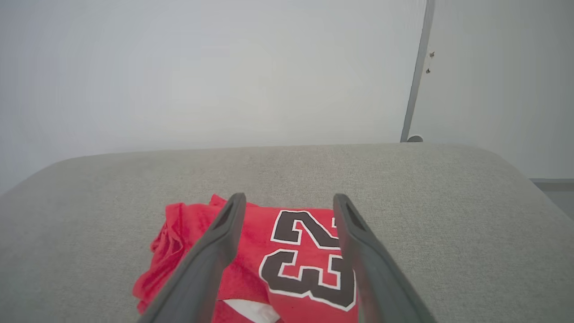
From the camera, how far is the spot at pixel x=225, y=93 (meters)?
Somewhere near 0.599 m.
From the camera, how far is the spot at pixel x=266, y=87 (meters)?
Somewhere near 0.574 m.
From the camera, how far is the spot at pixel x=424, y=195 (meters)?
Somewhere near 0.290 m.
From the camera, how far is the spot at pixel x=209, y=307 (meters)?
Somewhere near 0.067 m.
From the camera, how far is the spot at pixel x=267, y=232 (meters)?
Somewhere near 0.211 m.
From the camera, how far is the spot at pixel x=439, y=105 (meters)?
Somewhere near 0.536 m.
